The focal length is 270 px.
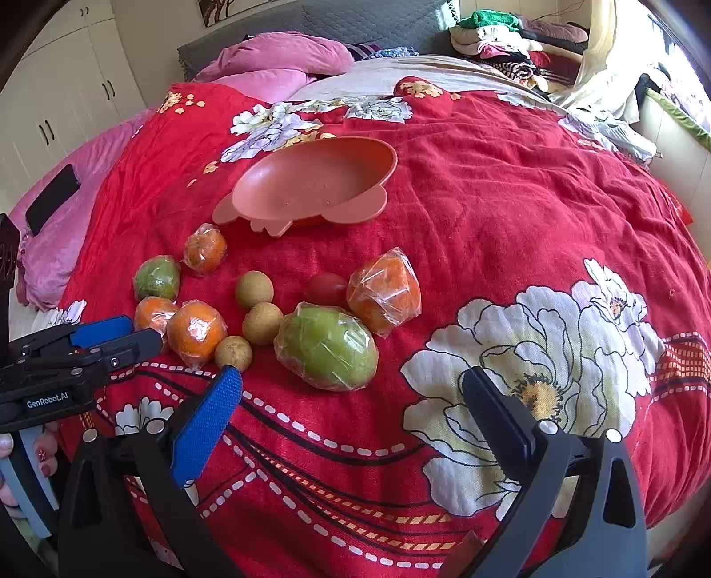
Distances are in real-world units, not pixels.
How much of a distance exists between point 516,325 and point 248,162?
0.347 m

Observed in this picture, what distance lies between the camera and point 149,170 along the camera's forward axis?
33.8 cm

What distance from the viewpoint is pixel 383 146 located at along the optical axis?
22.4cm

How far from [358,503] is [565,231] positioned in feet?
0.688

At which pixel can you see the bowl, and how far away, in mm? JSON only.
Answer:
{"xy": [310, 184], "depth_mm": 248}

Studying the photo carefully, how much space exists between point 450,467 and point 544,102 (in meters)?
0.584

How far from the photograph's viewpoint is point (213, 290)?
0.630 feet

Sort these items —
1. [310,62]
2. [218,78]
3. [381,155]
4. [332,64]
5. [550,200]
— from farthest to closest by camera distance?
[332,64]
[310,62]
[218,78]
[381,155]
[550,200]

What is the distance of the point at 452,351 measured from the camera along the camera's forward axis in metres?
0.128

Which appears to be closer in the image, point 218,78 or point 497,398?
point 497,398

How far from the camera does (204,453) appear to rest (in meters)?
0.070

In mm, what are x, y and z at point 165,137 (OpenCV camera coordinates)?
(-335, -281, 344)

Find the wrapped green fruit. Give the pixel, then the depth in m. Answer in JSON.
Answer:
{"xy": [326, 349], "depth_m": 0.121}

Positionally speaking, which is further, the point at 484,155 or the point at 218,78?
the point at 218,78

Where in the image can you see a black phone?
[51,198]

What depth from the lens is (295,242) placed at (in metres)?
0.193

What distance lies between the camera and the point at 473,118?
0.305 metres

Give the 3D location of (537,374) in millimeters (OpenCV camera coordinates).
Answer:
(88, 38, 103)

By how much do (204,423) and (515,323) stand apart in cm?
14.5

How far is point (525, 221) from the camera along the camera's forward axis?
0.153m
